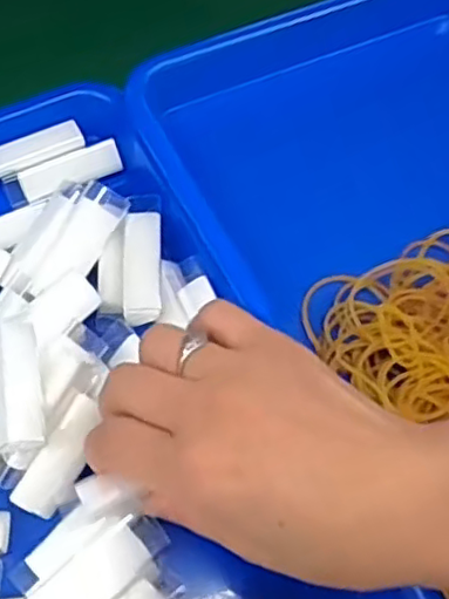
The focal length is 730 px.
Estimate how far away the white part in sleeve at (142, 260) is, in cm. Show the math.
Opposite edges: (142, 211), (142, 326)
True size ≈ 5.6 cm
Apparent size = 326 − 211 = 115 px
Distance = focal length × true size ÷ apparent size = 730 × 5.6 ÷ 115 = 35.5 cm
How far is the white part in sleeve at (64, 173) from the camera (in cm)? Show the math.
Opposite edges: (7, 194), (119, 152)
True size ≈ 6.4 cm
Apparent size = √((119 − 7)² + (194 − 152)²) = 120 px
Distance = focal length × true size ÷ apparent size = 730 × 6.4 ÷ 120 = 38.9 cm
